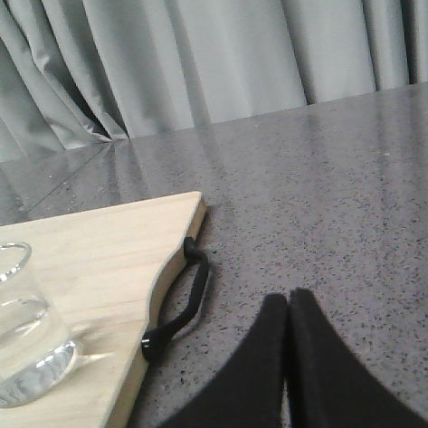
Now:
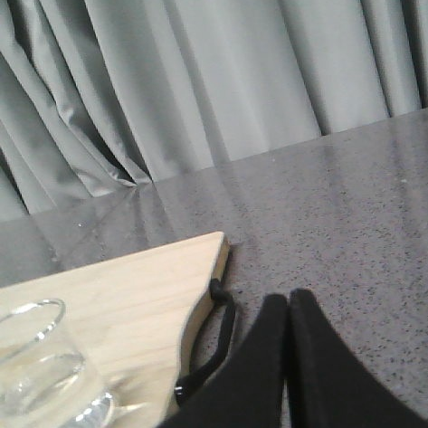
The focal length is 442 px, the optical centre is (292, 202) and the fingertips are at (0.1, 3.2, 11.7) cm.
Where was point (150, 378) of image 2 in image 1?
[116, 330]
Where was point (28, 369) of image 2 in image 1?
out of view
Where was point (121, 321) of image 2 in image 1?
[89, 273]
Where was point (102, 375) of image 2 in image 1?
[67, 323]
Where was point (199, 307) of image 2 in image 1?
[171, 263]
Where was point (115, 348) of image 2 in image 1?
[81, 299]
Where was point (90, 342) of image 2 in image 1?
[55, 291]
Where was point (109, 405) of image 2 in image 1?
[73, 354]
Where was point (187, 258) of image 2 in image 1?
[162, 215]
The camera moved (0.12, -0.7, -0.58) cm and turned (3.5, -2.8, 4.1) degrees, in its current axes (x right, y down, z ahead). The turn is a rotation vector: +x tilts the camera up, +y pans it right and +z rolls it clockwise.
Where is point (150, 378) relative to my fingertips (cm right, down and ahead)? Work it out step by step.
In image 1: (116, 330)
Lens distortion: small
Corrected for the turn = (116, 330) rotated by (-3.5, 2.8, -4.1) degrees = (148, 369)
Parallax in y = 369 - 378 = -9 px, too small to triangulate
Depth by eye ~ 23.9 cm
Right of the camera = (x - centre x) * depth / focal length = (150 - 292) * 23.9 / 442 = -7.7 cm
Down from the camera = (y - centre y) * depth / focal length = (378 - 202) * 23.9 / 442 = 9.5 cm
From the fingertips = (right, down, depth) - fingertips = (-7.7, 9.5, 23.9) - (0.1, 3.2, 11.7) = (-7.8, 6.3, 12.2) cm
If I closed now, would that point be between the fingertips? no
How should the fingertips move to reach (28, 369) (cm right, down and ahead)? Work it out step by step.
In image 1: out of view, so can't triangulate
Depth by eye ~ 20.0 cm
Right of the camera = (x - centre x) * depth / focal length = (28 - 292) * 20.0 / 442 = -11.9 cm
Down from the camera = (y - centre y) * depth / focal length = (369 - 202) * 20.0 / 442 = 7.6 cm
From the fingertips = (right, down, depth) - fingertips = (-11.9, 7.6, 20.0) - (0.1, 3.2, 11.7) = (-12.0, 4.4, 8.3) cm
If I closed now, would that point be between the fingertips? no
